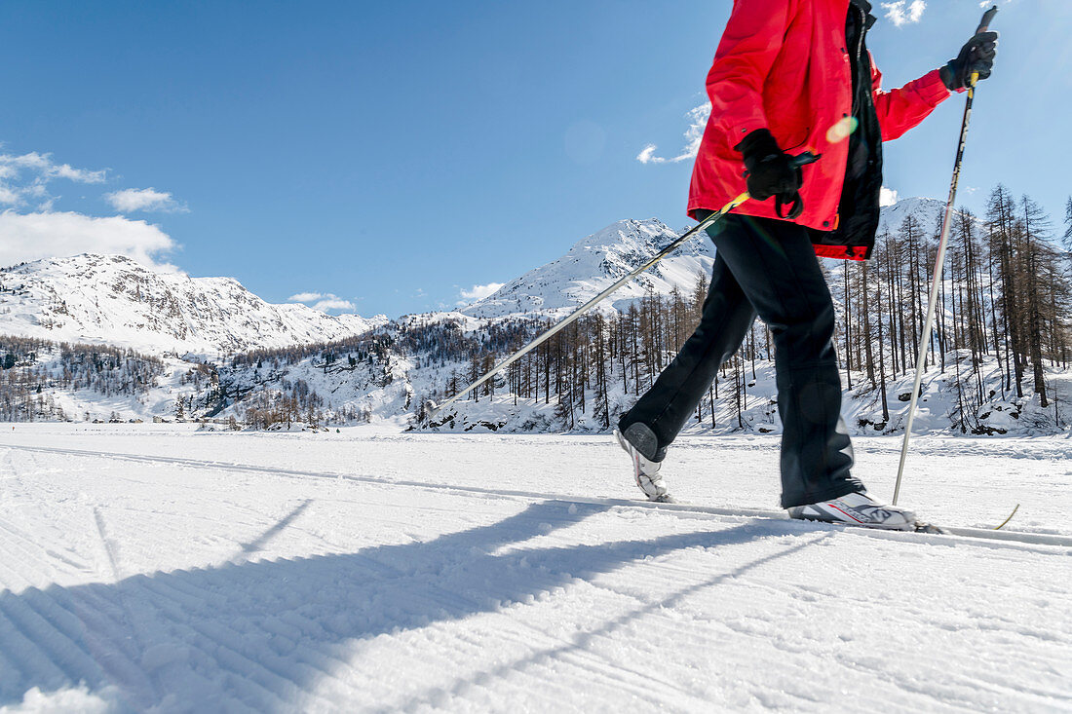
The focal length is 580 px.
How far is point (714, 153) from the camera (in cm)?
140.7
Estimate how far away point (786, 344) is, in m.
1.33
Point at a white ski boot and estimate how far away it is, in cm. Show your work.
Position in the image: (858, 512)
Endpoints: (788, 508), (921, 524)
Apparent size = sqrt((921 - 788)**2 + (524 - 508)**2) = 134 px
Actual size ~ 27.0 cm
Distance = focal length * actual size / apparent size = 580 * 27.0 / 134 = 116.9 cm
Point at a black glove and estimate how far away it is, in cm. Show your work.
Position in the image: (771, 172)
Endpoints: (748, 134), (797, 216)
Apparent size = sqrt((797 - 748)**2 + (216 - 134)**2) = 96 px
Actual size ~ 20.2 cm
Distance = focal length * actual size / apparent size = 580 * 20.2 / 96 = 122.0 cm
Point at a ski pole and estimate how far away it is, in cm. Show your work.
Position in the image: (939, 258)
Endpoints: (897, 503), (995, 6)
Apparent size = sqrt((995 - 897)**2 + (503 - 6)**2) = 507 px
Actual size ~ 131.9 cm
Distance = focal length * actual size / apparent size = 580 * 131.9 / 507 = 150.9 cm
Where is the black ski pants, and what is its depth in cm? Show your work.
Position in the image: (799, 354)
Endpoints: (735, 214), (799, 504)
Apparent size = sqrt((799 - 735)**2 + (504 - 214)**2) = 297 px
Actual size ~ 67.5 cm
Distance = focal length * actual size / apparent size = 580 * 67.5 / 297 = 131.8 cm
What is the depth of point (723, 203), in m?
1.42
